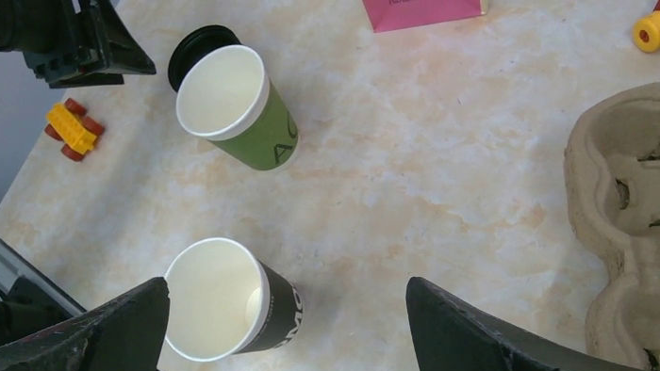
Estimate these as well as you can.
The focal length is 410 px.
Would the tool's pointing direction hit within 2 inches of the green paper cup at pixel (255, 141)? Write 1 for yes and 0 for no. 0
How far is the black lid from the end of the gripper fingers? Tell me briefly. Looks like 16.0 inches.
how far do the fingers have to go forward to get to the green paper cup at pixel (255, 141)
Tell me briefly. 8.4 inches.
